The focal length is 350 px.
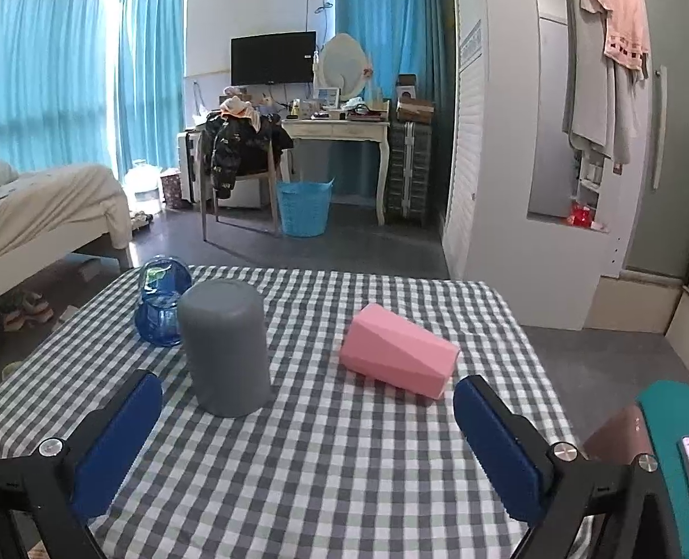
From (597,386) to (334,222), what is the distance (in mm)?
1905

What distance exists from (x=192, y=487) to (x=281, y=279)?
333 millimetres

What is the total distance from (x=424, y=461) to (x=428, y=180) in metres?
2.20

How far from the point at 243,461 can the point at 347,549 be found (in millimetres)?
104

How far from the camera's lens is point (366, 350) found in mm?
302

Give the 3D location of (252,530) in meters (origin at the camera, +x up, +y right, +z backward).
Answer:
(-0.163, -0.055, -0.179)

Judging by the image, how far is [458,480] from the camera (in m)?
0.22

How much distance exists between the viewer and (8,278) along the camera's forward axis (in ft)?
2.92

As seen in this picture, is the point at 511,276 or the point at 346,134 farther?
the point at 346,134

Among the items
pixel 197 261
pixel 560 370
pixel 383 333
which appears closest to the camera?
pixel 383 333

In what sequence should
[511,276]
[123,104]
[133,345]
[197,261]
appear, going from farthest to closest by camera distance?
[123,104], [197,261], [511,276], [133,345]

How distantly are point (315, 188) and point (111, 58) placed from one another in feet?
9.34

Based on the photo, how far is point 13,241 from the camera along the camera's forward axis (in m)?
0.90

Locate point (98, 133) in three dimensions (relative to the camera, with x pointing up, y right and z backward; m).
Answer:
(1.504, -2.470, -2.696)

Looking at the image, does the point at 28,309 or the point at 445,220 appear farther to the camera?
the point at 445,220

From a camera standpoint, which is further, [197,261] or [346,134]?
[346,134]

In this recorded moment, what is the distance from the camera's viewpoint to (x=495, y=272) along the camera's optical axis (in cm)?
124.5

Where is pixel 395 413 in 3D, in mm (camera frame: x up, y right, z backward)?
(-116, 46, -286)

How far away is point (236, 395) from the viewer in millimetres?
261

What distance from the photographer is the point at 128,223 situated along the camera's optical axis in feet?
5.02

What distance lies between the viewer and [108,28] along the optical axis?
7.533 ft

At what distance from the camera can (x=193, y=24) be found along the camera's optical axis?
7.707 feet

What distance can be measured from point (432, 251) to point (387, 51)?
1.57 meters
